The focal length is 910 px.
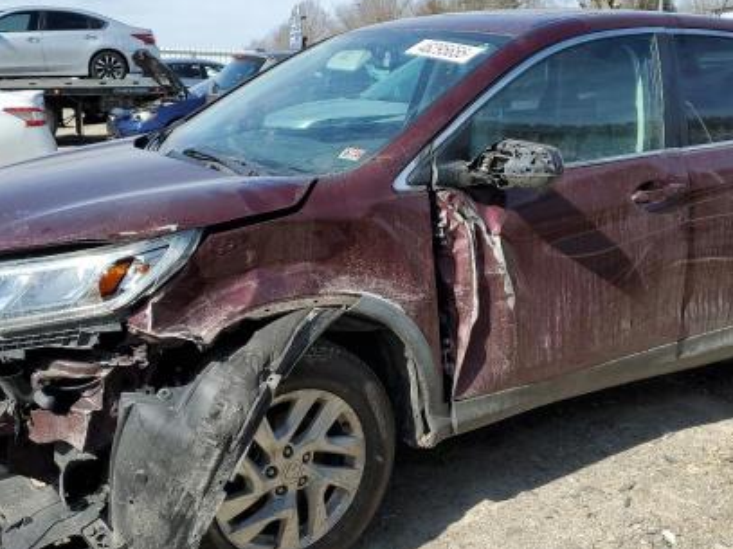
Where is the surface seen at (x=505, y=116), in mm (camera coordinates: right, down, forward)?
(483, -552, 3148)

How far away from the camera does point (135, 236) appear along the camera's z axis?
253 centimetres

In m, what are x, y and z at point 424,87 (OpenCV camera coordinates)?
(0.20, -0.66, 3.19)

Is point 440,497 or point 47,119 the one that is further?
point 47,119

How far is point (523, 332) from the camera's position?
310 centimetres

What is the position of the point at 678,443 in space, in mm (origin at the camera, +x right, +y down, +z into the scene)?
(1323, 717, 3887)

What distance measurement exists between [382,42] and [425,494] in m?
1.78

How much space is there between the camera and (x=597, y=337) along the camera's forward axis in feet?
11.0

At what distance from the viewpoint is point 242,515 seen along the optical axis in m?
2.71

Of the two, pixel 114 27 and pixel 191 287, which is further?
pixel 114 27

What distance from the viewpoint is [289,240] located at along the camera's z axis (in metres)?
2.66

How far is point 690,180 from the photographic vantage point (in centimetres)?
353

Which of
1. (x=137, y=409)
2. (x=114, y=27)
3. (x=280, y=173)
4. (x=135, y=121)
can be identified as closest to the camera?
(x=137, y=409)

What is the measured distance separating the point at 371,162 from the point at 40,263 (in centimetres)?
103

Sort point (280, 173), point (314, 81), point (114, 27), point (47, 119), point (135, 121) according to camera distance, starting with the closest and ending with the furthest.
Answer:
point (280, 173) < point (314, 81) < point (47, 119) < point (135, 121) < point (114, 27)

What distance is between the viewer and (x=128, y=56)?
1586 centimetres

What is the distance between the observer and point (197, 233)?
2547mm

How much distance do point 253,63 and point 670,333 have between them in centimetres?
935

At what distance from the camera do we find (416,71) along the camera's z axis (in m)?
3.30

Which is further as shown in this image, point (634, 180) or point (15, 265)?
point (634, 180)

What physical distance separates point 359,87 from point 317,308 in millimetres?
1145

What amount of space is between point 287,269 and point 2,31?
14.1 metres

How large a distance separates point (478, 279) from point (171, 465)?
44.4 inches
